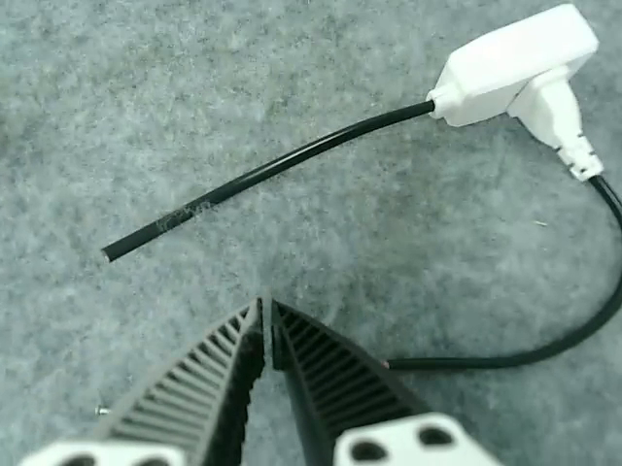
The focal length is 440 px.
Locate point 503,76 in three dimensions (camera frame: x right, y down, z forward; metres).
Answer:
(0.063, -0.051, 0.143)

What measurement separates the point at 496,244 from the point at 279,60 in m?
0.110

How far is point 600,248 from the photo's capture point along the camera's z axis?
152 mm

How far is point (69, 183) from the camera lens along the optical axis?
0.169 meters

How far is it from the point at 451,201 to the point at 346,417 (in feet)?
0.333

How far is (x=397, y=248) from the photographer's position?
0.513 ft

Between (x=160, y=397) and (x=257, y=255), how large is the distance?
0.248 ft

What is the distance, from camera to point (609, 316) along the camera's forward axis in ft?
0.474

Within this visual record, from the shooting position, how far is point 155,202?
0.543ft

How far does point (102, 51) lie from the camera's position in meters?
0.185

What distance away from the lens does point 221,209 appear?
164 millimetres

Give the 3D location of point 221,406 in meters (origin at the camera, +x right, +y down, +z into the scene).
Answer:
(-0.017, 0.034, 0.086)

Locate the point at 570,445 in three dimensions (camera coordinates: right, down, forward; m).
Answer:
(0.081, 0.066, 0.136)

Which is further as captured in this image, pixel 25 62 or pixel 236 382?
pixel 25 62

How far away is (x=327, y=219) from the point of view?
0.161 m

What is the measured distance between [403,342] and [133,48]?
6.29 inches

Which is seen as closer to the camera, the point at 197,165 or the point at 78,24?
the point at 197,165

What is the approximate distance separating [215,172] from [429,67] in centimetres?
9.4

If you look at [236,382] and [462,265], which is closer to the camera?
[236,382]

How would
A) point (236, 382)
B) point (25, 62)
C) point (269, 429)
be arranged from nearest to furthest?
1. point (236, 382)
2. point (269, 429)
3. point (25, 62)

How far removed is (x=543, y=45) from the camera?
14.0 centimetres

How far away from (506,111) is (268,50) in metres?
0.096

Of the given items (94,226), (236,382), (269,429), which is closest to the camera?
(236,382)
